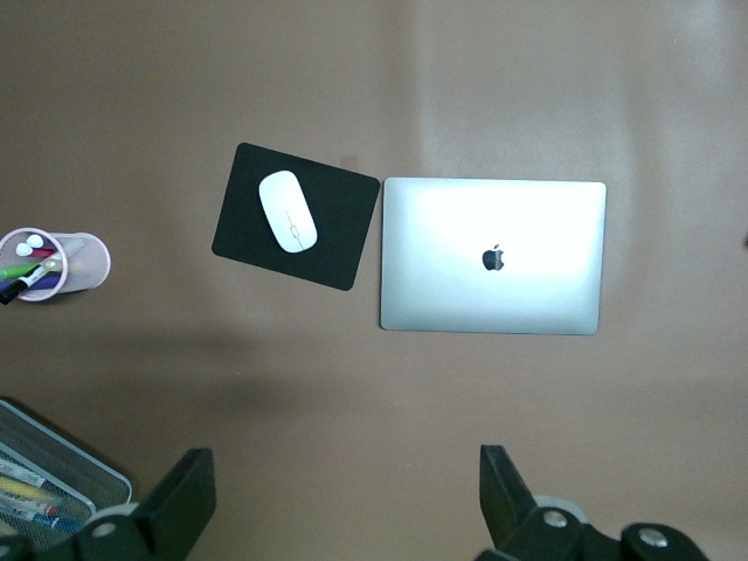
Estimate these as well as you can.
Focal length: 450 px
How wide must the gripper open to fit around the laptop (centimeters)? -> 20.8 centimeters.
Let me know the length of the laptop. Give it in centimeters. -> 30.1 centimeters.
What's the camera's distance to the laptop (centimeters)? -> 62.6 centimeters.
